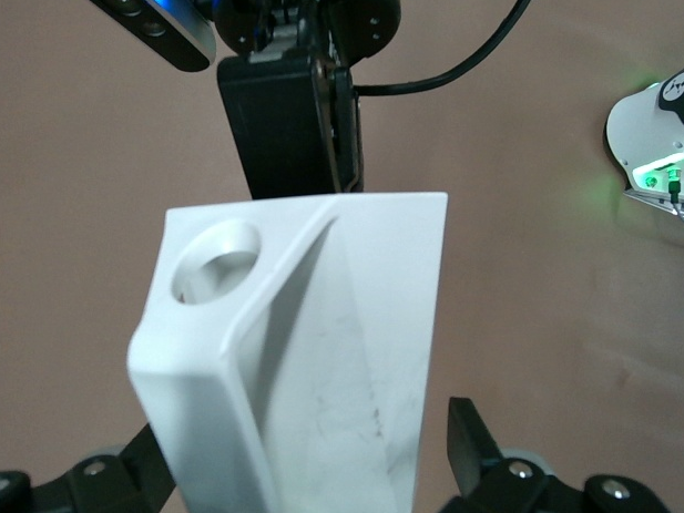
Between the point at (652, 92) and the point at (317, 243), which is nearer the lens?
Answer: The point at (317, 243)
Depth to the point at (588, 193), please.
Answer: 64.8 centimeters
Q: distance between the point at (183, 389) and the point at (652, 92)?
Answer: 75.6 centimeters
